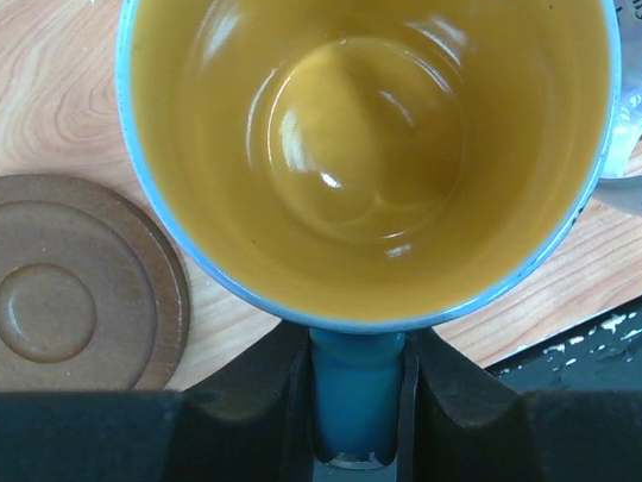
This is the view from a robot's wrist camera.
The point at (56, 220) has a depth from the camera of 21 cm.
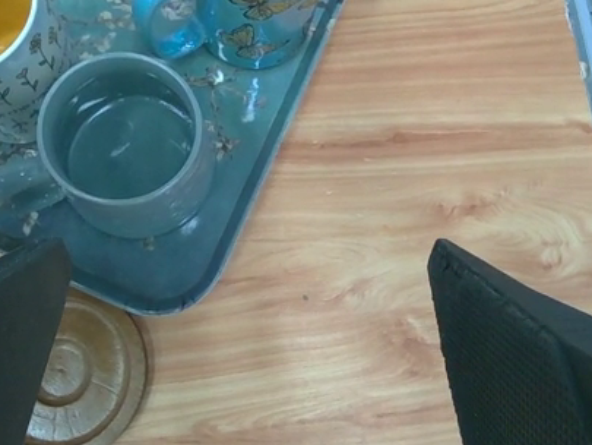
The point at (113, 208) has a depth from the camera of 34 cm.
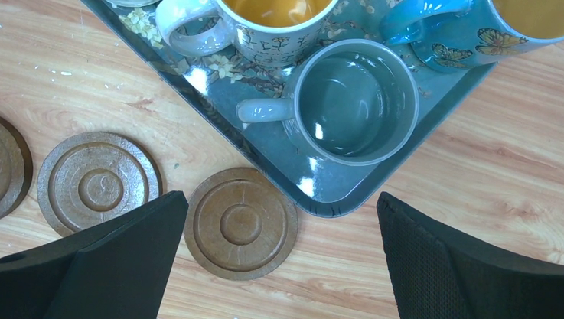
The point at (100, 252) has a depth from the camera of 8 cm.
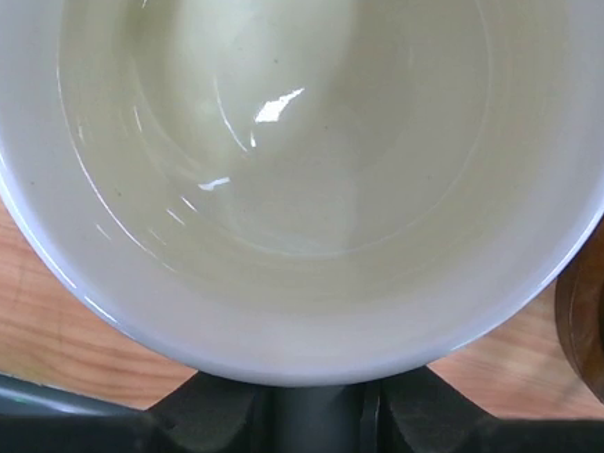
The point at (183, 179) has a depth from the camera of 14 cm.
